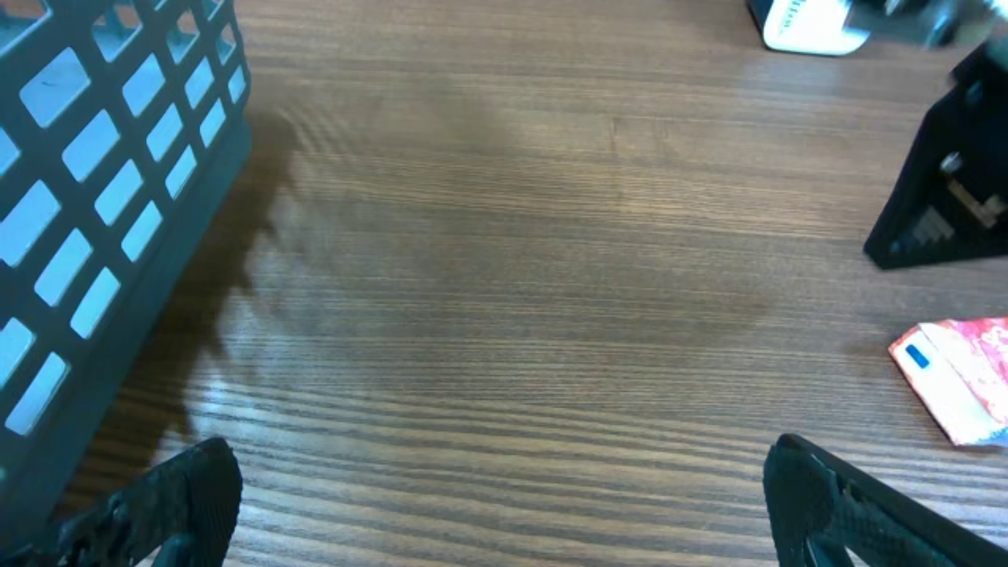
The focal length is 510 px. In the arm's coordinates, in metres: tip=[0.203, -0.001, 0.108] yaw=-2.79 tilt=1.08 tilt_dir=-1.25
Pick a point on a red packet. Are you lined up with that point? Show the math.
Red packet: pixel (950, 353)
Spot straight below the gripper: (481, 561)
Gap right in the picture ~ 0.209 m
Gap up in the picture ~ 0.082 m
Picture right, in the arm's axes = (cos(yaw), sin(yaw)) = (cos(-2.79), sin(-2.79)) = (-0.939, -0.344)
Picture up, in the arm's axes = (-sin(yaw), cos(yaw)) = (0.344, -0.939)
Move = gap right * picture right + gap up * picture up = 0.209 * (-0.939, -0.344) + 0.082 * (0.344, -0.939) = (-0.168, -0.149) m
Target = tip + move = (0.203, -0.001) + (-0.168, -0.149) = (0.035, -0.150) m
Distance to move = sqrt((-0.168)**2 + (-0.149)**2) = 0.225 m
Lined up (within 0.02 m)? 0.225 >= 0.02, so no
